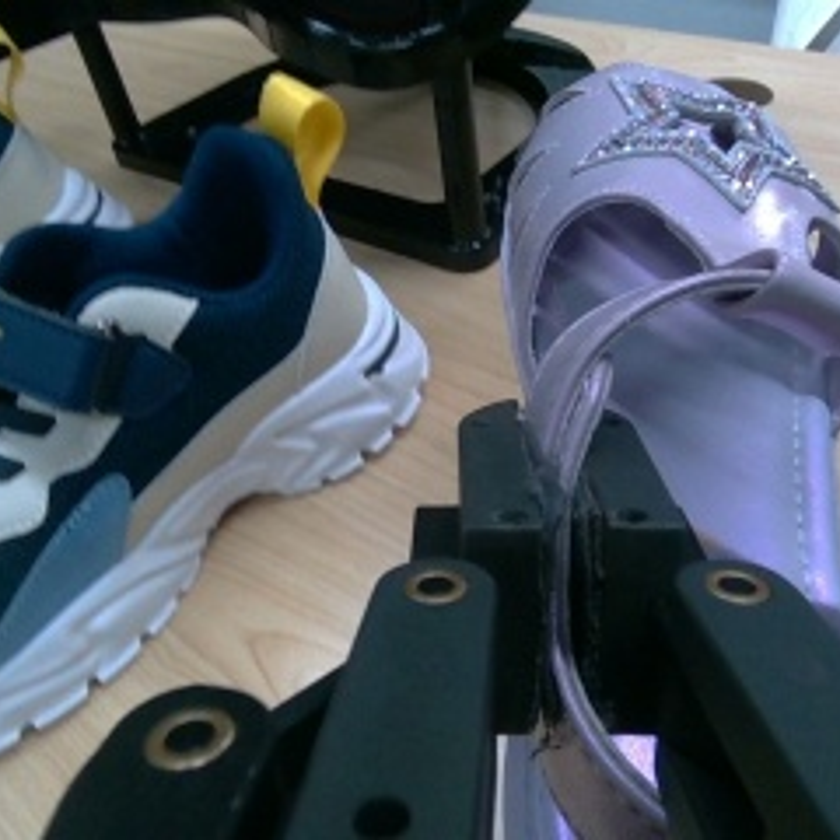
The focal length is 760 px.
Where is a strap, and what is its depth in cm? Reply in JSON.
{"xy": [85, 369], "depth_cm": 18.1}
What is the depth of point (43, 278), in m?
0.22
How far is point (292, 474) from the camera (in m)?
0.25
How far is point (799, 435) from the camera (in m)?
0.12
